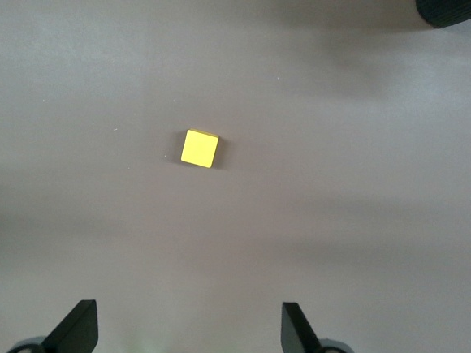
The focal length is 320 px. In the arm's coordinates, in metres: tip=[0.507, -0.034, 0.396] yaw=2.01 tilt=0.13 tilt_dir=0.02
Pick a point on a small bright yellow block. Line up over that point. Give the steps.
Small bright yellow block: at (200, 144)
Going straight down, the gripper lands at: (216, 176)
Gap right in the picture ≈ -0.022 m
Gap up in the picture ≈ 0.060 m
Picture right, in the arm's axes = (cos(yaw), sin(yaw)) = (cos(2.01), sin(2.01)) = (-0.425, 0.905)
Picture up, in the arm's axes = (-sin(yaw), cos(yaw)) = (-0.905, -0.425)
Move = gap right × picture right + gap up × picture up = -0.022 × (-0.425, 0.905) + 0.060 × (-0.905, -0.425) = (-0.045, -0.045) m
Goal = tip + move = (0.507, -0.034) + (-0.045, -0.045) = (0.462, -0.079) m
Distance to move = √((-0.045)² + (-0.045)²) = 0.064 m
Lined up before moving (within 0.02 m)? 0.064 ≥ 0.02, so no
